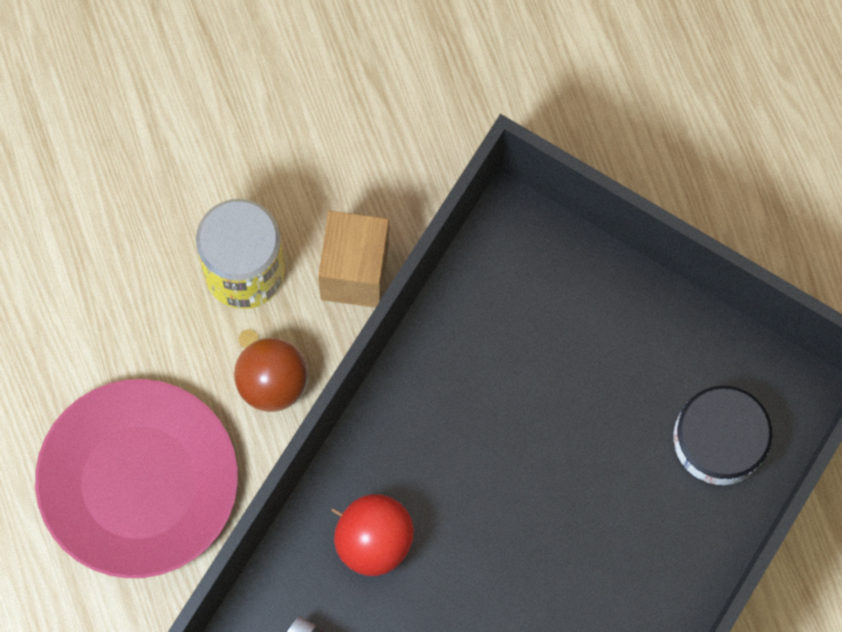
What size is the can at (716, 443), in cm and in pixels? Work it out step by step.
True size ≈ 8.9 cm
Endpoints: (695, 476), (750, 394)
Size in pixels = √((750 − 695)² + (476 − 394)²) = 99 px
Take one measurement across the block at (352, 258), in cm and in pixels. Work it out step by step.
True size ≈ 5.6 cm
Endpoints: (322, 254), (385, 263)
Size in pixels = √((385 − 322)² + (263 − 254)²) = 64 px
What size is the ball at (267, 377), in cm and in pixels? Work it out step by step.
True size ≈ 6.6 cm
Endpoints: (244, 401), (297, 348)
Size in pixels = √((297 − 244)² + (401 − 348)²) = 75 px
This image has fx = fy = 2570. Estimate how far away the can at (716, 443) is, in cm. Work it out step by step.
Distance from the camera = focal length × true size / size in pixels = 2570 × 8.9 / 99 = 231.0 cm
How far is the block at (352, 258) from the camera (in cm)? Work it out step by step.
Distance from the camera = focal length × true size / size in pixels = 2570 × 5.6 / 64 = 224.9 cm
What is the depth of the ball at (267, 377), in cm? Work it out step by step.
Distance from the camera = focal length × true size / size in pixels = 2570 × 6.6 / 75 = 226.2 cm
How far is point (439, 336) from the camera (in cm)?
233.4
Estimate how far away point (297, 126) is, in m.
2.38
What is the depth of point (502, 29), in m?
2.41
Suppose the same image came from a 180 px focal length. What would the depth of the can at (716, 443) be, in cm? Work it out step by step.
Distance from the camera = focal length × true size / size in pixels = 180 × 8.9 / 99 = 16.2 cm
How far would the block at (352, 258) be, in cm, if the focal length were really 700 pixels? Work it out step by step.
Distance from the camera = focal length × true size / size in pixels = 700 × 5.6 / 64 = 61.2 cm
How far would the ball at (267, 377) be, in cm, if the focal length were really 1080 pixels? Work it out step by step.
Distance from the camera = focal length × true size / size in pixels = 1080 × 6.6 / 75 = 95.0 cm
